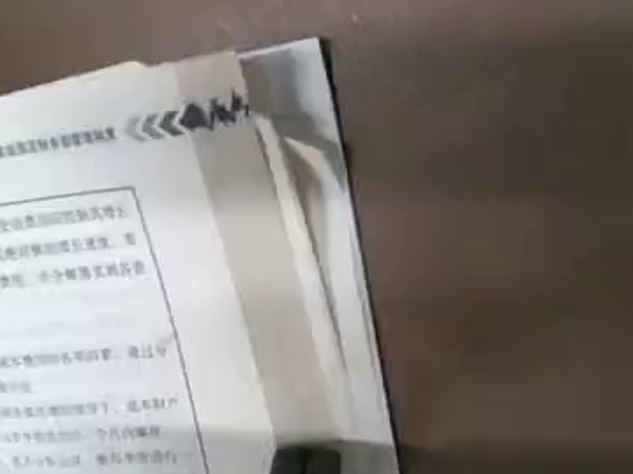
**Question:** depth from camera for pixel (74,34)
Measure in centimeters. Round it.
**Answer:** About 17 cm.

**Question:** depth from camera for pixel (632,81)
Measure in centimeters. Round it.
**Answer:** About 11 cm.

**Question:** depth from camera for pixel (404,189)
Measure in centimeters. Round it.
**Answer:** About 13 cm.

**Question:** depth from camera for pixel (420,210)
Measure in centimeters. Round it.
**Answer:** About 13 cm.

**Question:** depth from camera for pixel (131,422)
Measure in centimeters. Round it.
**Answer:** About 16 cm.

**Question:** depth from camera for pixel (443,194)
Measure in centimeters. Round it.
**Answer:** About 13 cm.

